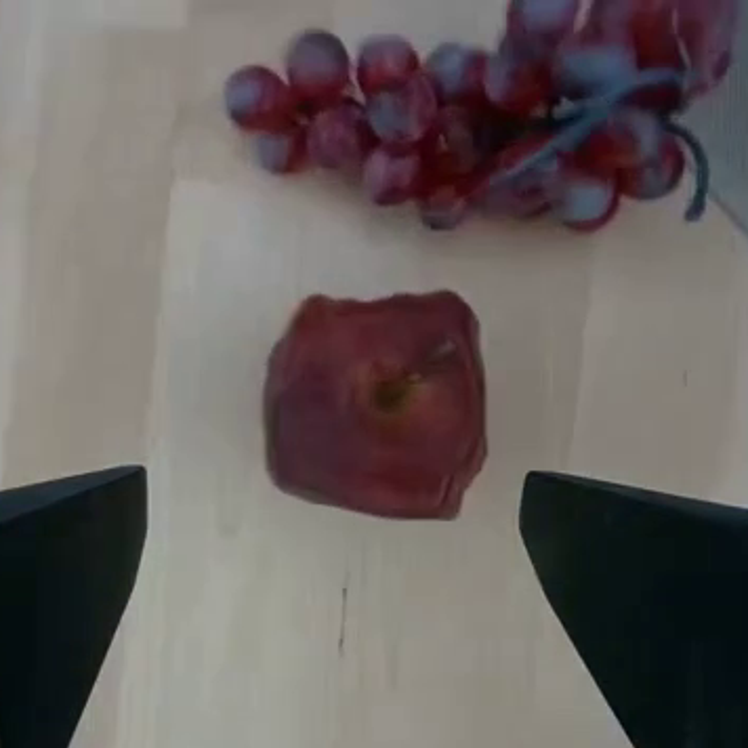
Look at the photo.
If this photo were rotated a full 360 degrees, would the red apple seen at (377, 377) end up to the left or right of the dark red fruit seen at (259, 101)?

right

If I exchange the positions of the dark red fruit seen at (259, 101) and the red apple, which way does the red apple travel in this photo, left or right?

left

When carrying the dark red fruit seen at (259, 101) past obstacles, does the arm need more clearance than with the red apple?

no

